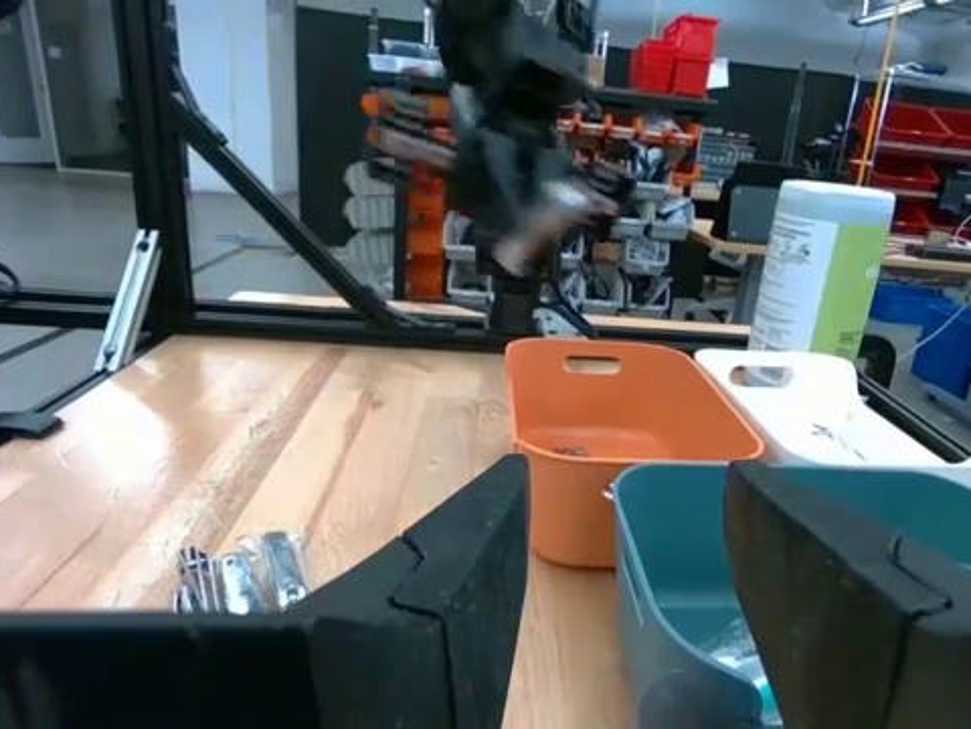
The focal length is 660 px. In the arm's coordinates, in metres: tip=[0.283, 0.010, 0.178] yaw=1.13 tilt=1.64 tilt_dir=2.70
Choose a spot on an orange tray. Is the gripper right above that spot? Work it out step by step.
Orange tray: pixel (618, 403)
Where the gripper would land: below the image
Gap right in the image: about 0.050 m
Gap up in the image: about 0.415 m
Image right, in the arm's axes = (cos(yaw), sin(yaw)) = (cos(1.13), sin(1.13)) = (0.427, 0.904)
Image up, in the arm's axes = (-sin(yaw), cos(yaw)) = (-0.904, 0.427)
Move = gap right * image right + gap up * image up = 0.050 * (0.427, 0.904) + 0.415 * (-0.904, 0.427) = (-0.354, 0.222) m
Goal = tip + move = (0.283, 0.010) + (-0.354, 0.222) = (-0.071, 0.232) m
Distance to move = sqrt((-0.354)^2 + 0.222^2) = 0.418 m
Lined up (within 0.02 m)? 0.418 >= 0.02, so no
